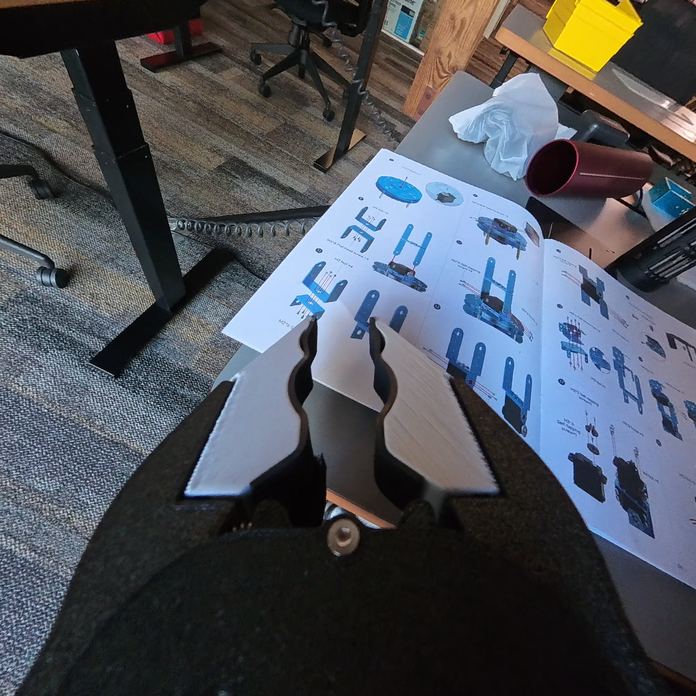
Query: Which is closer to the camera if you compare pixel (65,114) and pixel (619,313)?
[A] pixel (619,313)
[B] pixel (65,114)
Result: [A] pixel (619,313)
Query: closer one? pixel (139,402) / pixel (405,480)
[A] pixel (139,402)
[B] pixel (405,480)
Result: [B] pixel (405,480)
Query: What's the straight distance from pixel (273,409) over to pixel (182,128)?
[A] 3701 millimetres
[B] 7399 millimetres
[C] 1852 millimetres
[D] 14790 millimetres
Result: [C] 1852 millimetres
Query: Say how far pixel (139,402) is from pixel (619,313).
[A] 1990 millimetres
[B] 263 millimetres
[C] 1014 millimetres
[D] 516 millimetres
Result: [C] 1014 millimetres
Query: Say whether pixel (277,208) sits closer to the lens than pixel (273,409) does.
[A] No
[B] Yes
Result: [A] No
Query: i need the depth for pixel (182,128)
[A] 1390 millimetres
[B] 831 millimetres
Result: [A] 1390 millimetres
